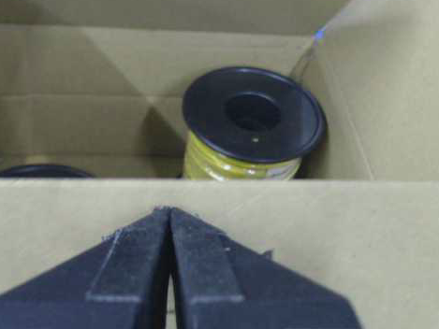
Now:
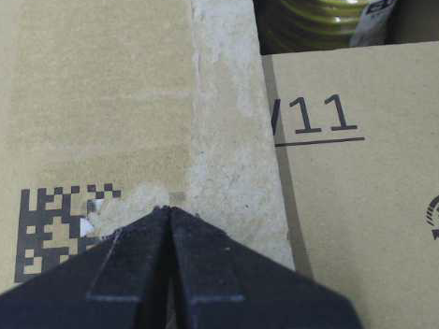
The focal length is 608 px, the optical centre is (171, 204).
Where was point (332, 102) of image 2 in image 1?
hidden
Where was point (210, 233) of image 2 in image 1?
on the gripper
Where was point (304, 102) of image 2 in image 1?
hidden
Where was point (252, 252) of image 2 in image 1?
on the gripper
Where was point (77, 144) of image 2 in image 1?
hidden
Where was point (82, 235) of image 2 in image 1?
out of view
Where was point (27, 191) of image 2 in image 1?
out of view
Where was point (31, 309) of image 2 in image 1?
on the gripper
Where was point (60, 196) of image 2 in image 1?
out of view
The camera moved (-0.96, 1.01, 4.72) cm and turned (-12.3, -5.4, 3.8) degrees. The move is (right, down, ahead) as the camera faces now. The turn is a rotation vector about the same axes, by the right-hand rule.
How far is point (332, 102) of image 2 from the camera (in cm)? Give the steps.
Same point in image 1: hidden, so can't triangulate
Estimated depth: about 19.6 cm
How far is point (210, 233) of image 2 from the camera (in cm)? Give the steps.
Same point in image 1: it moves with the camera, so can't triangulate
Estimated depth: about 13.5 cm
